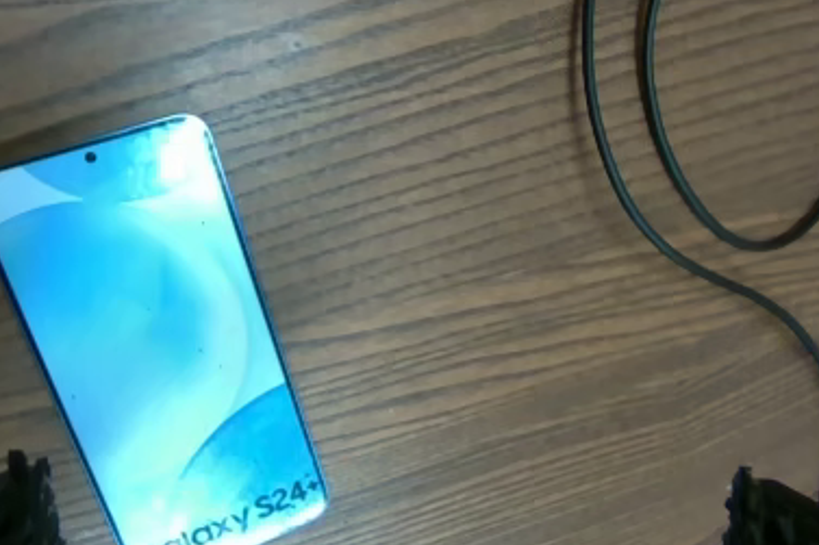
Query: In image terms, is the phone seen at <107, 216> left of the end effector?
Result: yep
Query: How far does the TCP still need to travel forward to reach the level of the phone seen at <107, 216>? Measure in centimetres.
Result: 13.6cm
